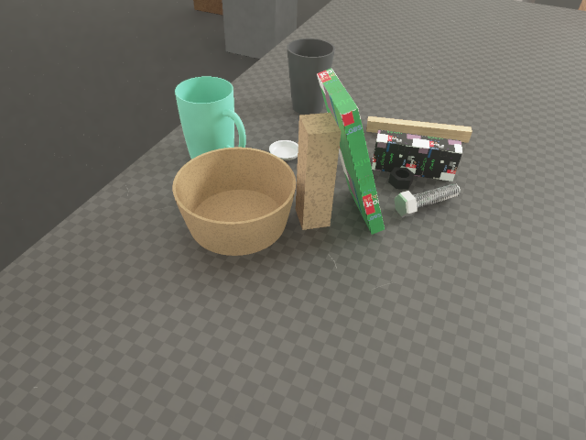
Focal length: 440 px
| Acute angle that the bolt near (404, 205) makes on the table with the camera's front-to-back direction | 65° |
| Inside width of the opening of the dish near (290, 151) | 4.4cm |
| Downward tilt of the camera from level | 43° |
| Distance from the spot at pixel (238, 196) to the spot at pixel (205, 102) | 17.5cm |
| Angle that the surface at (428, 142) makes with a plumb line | 90° |
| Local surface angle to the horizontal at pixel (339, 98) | 20° |
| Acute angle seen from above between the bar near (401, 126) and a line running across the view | 9° |
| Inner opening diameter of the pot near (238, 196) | 14.8cm |
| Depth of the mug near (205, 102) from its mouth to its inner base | 10.6cm |
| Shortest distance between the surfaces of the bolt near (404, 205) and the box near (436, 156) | 3.3cm |
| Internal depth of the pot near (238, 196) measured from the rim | 6.4cm |
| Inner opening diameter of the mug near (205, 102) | 8.1cm |
